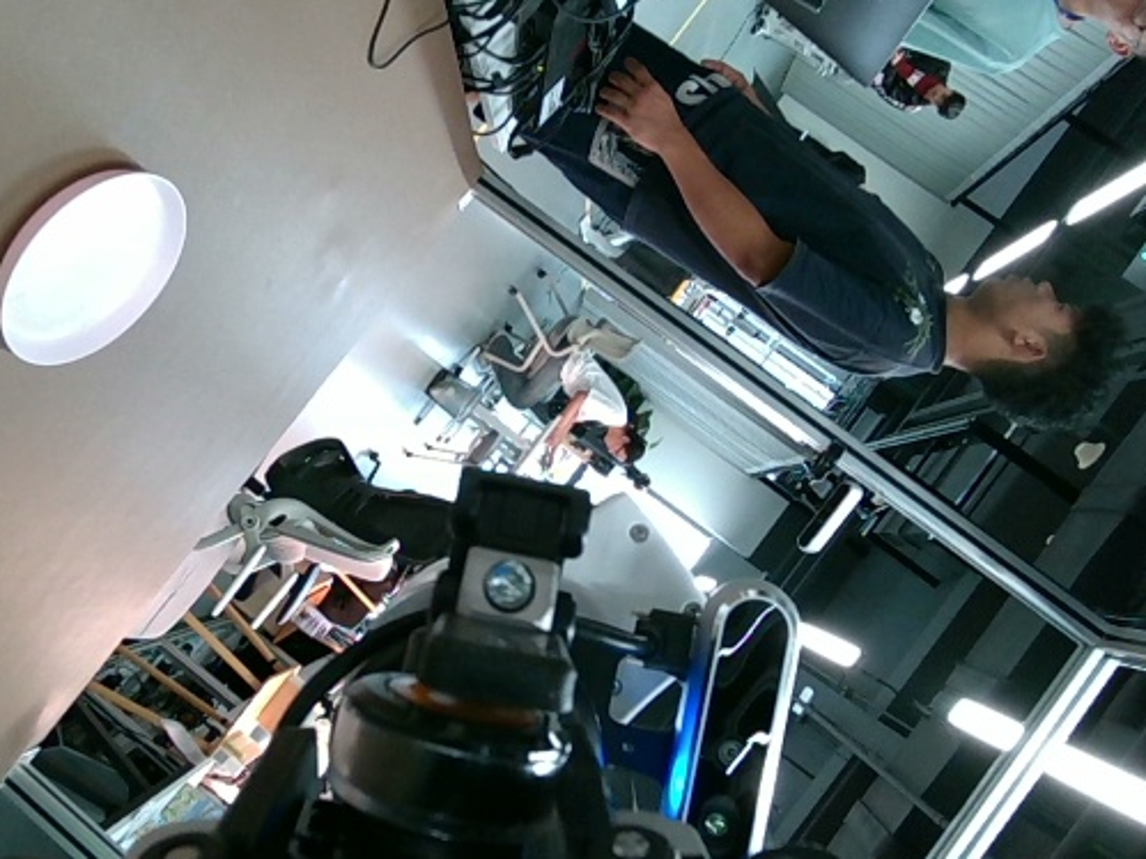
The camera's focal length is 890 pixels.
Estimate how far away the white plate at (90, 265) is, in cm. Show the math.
True span: about 17.8 cm
Opposite edges: (6, 346), (170, 182)
Span in pixels = sqrt((170 - 6)^2 + (346 - 182)^2) = 232 px
Depth = focal length * true span / span in pixels = 890 * 17.8 / 232 = 68.3 cm
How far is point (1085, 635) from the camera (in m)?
1.191
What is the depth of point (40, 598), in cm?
100.2
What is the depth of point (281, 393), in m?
1.228
